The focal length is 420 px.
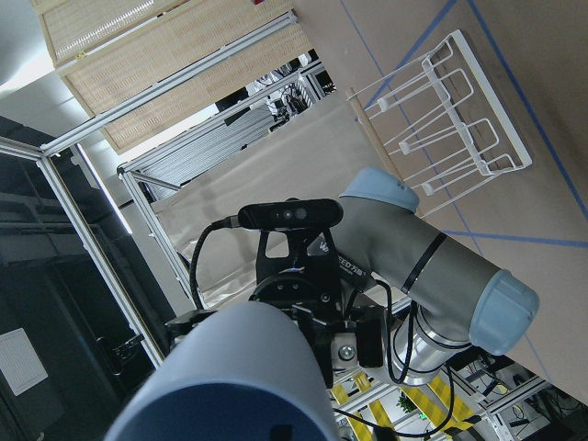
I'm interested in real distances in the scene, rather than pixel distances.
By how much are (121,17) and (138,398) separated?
1.896 meters

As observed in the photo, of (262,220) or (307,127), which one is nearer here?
(262,220)

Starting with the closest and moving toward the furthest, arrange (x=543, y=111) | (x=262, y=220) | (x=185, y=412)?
(x=185, y=412)
(x=262, y=220)
(x=543, y=111)

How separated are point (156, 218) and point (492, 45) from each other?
161.0 centimetres

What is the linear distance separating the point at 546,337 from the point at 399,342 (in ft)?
1.773

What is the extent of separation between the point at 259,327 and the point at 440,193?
34.35 inches

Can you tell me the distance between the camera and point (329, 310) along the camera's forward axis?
0.342m

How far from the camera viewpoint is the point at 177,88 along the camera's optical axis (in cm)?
176.5

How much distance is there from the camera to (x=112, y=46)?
5.524 feet

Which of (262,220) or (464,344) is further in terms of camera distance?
(464,344)

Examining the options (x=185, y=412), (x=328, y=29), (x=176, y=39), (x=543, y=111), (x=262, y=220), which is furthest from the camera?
(x=176, y=39)

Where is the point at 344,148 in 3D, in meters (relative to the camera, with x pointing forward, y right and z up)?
(1.834, 0.220, 0.306)

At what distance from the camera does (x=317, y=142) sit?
6.046ft

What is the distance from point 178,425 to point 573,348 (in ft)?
2.888

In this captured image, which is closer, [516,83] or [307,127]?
[516,83]

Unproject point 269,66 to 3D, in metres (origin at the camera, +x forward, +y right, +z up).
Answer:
(1.784, -0.103, 0.642)

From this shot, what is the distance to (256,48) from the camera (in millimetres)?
1722

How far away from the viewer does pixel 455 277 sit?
0.426m

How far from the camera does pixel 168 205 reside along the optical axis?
1.912 metres

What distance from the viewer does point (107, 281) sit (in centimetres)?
133.4

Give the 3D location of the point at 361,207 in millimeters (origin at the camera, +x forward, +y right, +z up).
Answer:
(463, 74, 13)

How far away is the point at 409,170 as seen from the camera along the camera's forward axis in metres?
1.138

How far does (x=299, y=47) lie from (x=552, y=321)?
144.2 centimetres
